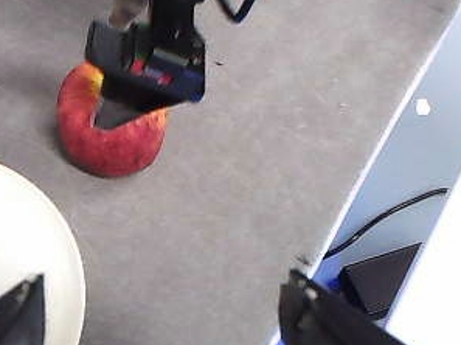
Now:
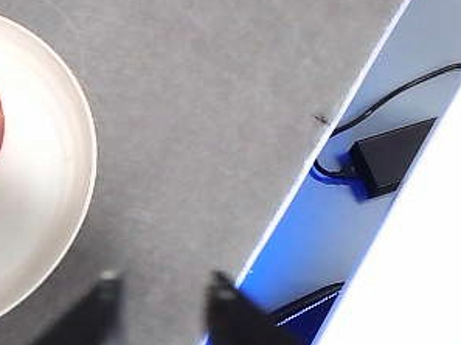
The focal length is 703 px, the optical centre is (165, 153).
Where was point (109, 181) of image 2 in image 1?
[97, 324]
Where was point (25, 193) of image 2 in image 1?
hidden
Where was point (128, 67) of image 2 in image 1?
[117, 210]
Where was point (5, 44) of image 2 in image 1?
[0, 190]
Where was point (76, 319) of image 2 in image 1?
on the gripper
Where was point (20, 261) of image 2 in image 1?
out of view
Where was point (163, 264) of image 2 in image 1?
out of view
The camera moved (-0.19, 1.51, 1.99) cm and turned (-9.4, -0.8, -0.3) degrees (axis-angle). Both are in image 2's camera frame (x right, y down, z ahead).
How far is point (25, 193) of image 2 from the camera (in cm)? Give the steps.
In image 1: hidden, so can't triangulate
Depth by eye ≈ 39.9 cm
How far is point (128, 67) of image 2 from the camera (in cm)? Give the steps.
In image 1: (117, 210)
Lens distortion: small
Corrected for the turn = (117, 210) rotated by (9.4, 0.8, 0.3) degrees = (127, 94)
Disparity in y = 94 - 67 = 27 px
Pixels from centre = 94 - 153 = -59 px
Depth = (focal length · move down - pixels from centre · move ahead) / disparity = (703 · 1.51 - (-59) · 1.99) / 27 = (1061.53 - (-117.41)) / 27 = 1178.94 / 27 = 43.7 cm
